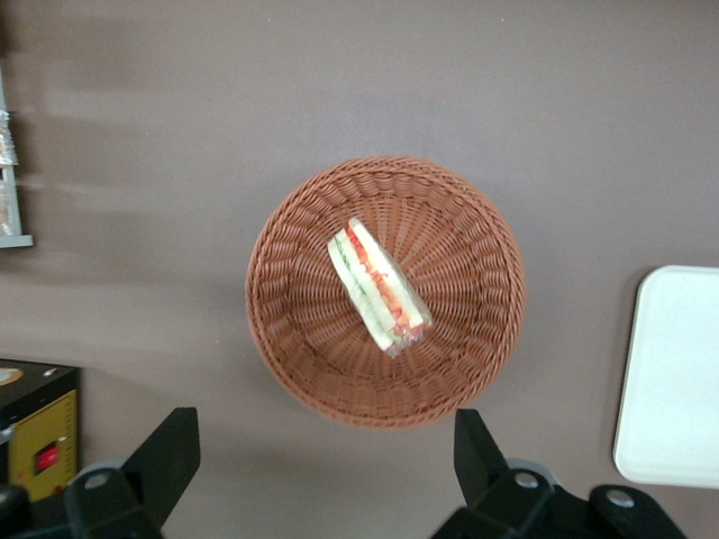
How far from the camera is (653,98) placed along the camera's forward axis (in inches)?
18.65

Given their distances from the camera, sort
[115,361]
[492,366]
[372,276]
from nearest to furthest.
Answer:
1. [372,276]
2. [492,366]
3. [115,361]

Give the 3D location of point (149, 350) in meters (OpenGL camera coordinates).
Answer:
(-0.261, -0.093, -0.532)

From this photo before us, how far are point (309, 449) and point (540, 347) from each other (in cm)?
30.9

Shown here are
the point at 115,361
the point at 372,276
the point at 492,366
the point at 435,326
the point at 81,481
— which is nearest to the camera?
the point at 81,481

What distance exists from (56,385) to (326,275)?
0.333m

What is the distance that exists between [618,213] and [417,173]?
0.245 meters

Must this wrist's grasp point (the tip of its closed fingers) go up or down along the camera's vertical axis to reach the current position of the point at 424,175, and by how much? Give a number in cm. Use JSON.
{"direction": "up", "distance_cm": 15.2}

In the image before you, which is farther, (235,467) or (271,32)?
(235,467)

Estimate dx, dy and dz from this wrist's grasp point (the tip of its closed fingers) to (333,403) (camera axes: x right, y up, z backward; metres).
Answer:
(-0.021, -0.091, -0.324)

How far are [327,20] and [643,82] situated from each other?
0.351 m

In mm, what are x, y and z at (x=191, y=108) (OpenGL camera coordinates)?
(-194, 189, -491)

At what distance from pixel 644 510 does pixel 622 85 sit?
0.512 metres

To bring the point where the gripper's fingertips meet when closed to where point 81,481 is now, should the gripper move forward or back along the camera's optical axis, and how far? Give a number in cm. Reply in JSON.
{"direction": "back", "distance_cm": 6.1}

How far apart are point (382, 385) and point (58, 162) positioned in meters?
0.459

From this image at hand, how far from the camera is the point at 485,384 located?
1.538 ft

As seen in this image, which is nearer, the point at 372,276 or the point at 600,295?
the point at 372,276

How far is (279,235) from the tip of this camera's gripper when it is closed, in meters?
0.322

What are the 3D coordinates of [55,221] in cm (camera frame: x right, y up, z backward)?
(-36.4, 6.4, -51.4)

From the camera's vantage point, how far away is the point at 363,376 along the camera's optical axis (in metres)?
0.516

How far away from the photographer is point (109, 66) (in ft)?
1.599

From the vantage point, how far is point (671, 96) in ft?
1.552

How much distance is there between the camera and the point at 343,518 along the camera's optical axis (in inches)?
21.85

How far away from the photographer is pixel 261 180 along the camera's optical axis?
49.9 centimetres

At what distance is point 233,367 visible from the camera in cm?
53.2

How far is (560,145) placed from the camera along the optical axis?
1.587 feet
